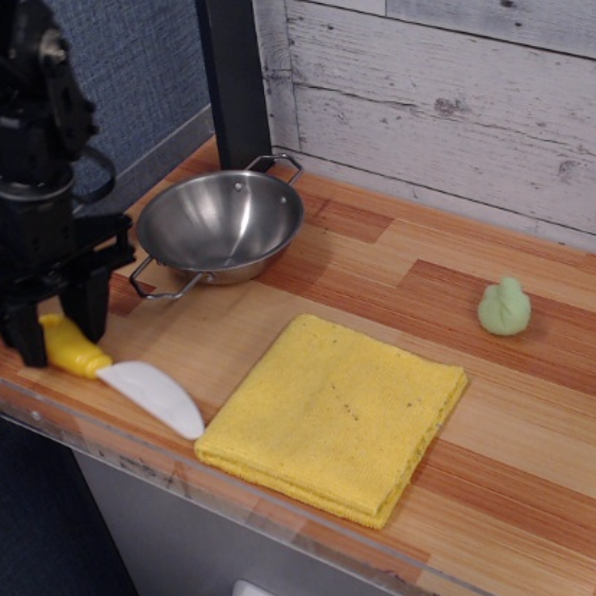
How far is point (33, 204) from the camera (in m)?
0.40
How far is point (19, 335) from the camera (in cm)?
44.5
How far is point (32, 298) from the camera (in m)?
0.45
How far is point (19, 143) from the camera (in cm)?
39.2
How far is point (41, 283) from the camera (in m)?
0.45
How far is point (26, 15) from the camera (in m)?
0.34
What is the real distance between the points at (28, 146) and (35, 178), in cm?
1.6
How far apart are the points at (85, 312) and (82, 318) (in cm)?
0.8
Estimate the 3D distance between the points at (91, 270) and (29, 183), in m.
0.07
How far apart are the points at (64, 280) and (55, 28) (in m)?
0.14
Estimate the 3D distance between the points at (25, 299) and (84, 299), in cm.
3.9
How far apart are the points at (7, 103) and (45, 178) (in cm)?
3.6
